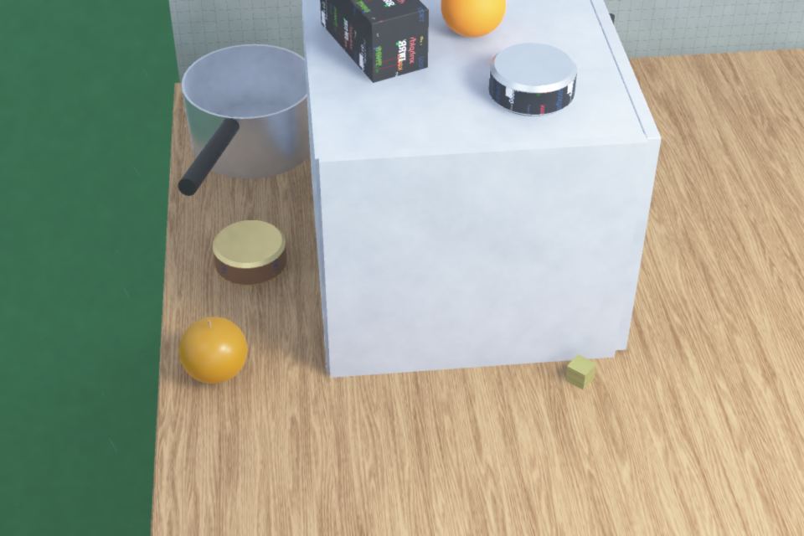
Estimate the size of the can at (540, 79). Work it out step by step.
True size ≈ 8.3 cm
Opposite edges: (489, 79), (575, 79)
Apparent size = 575 - 489 = 86 px
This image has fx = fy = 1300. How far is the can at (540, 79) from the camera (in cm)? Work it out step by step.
Depth = focal length × true size / apparent size = 1300 × 8.3 / 86 = 125.5 cm
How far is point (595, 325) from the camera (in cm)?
138.2
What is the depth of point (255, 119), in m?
1.59
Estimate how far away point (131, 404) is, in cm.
221.3
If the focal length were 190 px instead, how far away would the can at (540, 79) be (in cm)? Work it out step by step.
Depth = focal length × true size / apparent size = 190 × 8.3 / 86 = 18.3 cm
